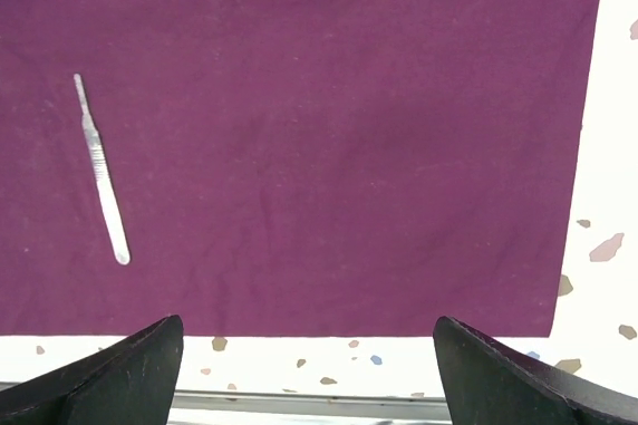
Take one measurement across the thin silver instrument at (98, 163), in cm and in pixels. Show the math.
Physical size ~ 12.6 cm
Edge pixels: (75, 74), (125, 265)
Apparent size = sqrt((125 - 75)**2 + (265 - 74)**2) = 197 px
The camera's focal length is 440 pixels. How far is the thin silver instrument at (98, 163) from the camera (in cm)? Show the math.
Depth = focal length * physical size / apparent size = 440 * 12.6 / 197 = 28.1 cm
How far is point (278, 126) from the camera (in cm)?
25.6
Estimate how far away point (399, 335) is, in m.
0.303
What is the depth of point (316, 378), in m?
0.333
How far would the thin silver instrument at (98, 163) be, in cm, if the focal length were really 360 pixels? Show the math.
Depth = focal length * physical size / apparent size = 360 * 12.6 / 197 = 23.0 cm
